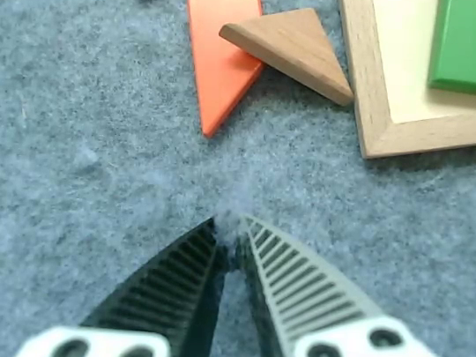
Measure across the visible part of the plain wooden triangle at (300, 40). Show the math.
True span ~ 2.3 cm
Opposite edges: (282, 72), (316, 12)
Apparent span = sqrt((316 - 282)**2 + (72 - 12)**2) = 69 px
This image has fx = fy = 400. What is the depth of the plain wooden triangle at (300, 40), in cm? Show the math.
Depth = focal length * true span / apparent span = 400 * 2.3 / 69 = 13.3 cm
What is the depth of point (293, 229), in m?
0.131
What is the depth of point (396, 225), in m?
0.128
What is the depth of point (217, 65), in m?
0.130
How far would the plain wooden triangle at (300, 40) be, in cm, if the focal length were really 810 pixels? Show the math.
Depth = focal length * true span / apparent span = 810 * 2.3 / 69 = 27.0 cm
